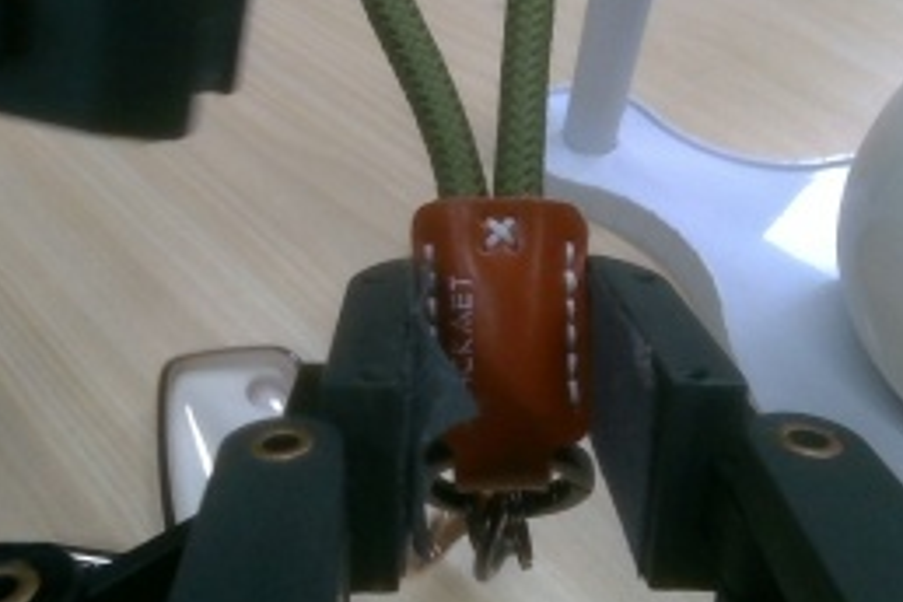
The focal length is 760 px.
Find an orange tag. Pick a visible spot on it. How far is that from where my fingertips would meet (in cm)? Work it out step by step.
Where the fingertips would meet: at (492, 313), depth ~ 11.2 cm
Orange tag: at (498, 243), depth ~ 8.5 cm
Ahead = object depth - fingertip depth = 8.5 - 11.2 = -2.7 cm
Right of the fingertips ~ -0.1 cm
Down from the fingertips ~ -0.9 cm
Total distance = sqrt(ahead**2 + right**2 + down**2) = sqrt((-2.7)**2 + (-0.1)**2 + (-0.9)**2) = 2.8 cm
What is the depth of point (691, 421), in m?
0.070
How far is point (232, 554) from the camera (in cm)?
5.4
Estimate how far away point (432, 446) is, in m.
0.083
